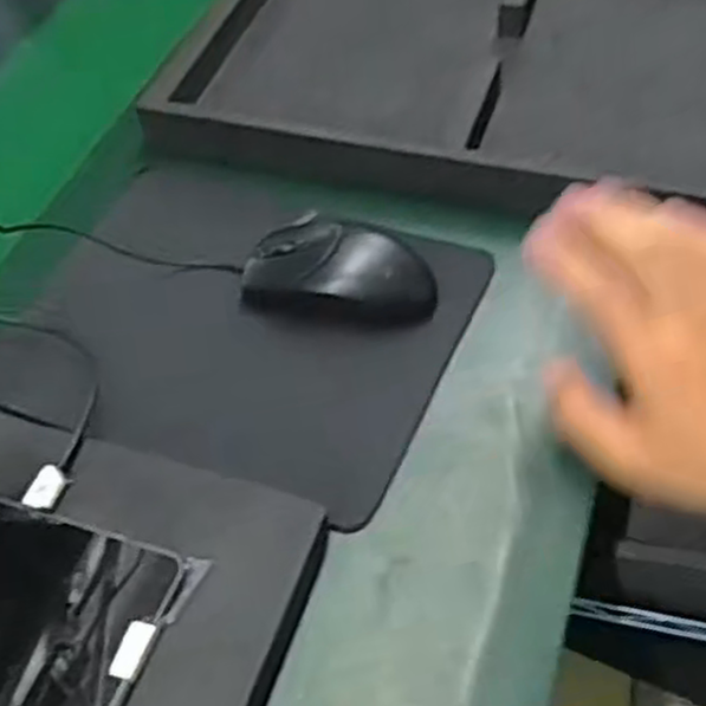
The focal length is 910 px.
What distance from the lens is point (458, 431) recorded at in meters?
0.48

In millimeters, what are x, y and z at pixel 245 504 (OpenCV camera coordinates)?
(-51, 72, 432)

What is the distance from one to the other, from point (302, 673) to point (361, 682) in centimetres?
2.7

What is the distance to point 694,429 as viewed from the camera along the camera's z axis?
402 millimetres

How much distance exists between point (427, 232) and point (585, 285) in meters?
0.18

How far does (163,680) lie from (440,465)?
0.18 metres

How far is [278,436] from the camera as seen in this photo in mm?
489

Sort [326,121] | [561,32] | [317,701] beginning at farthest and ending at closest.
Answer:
[561,32] → [326,121] → [317,701]

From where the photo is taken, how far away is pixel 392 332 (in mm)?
524

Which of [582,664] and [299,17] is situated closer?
[299,17]

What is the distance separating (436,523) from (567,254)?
14.6 centimetres

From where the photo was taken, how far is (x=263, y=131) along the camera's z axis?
0.63 metres

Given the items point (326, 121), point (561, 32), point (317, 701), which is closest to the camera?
point (317, 701)

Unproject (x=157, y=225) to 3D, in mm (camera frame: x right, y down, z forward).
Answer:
(-123, -80, 581)

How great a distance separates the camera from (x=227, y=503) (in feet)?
1.42

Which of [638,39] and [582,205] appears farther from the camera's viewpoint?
[638,39]

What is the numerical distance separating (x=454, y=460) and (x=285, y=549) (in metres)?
0.11

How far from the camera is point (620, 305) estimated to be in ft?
1.35

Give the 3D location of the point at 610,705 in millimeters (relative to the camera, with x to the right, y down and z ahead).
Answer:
(250, 342, 859)

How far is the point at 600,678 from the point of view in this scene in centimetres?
86.6

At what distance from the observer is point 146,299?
0.54m

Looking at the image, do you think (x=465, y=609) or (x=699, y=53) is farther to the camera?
(x=699, y=53)

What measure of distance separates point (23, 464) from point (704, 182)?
0.44m
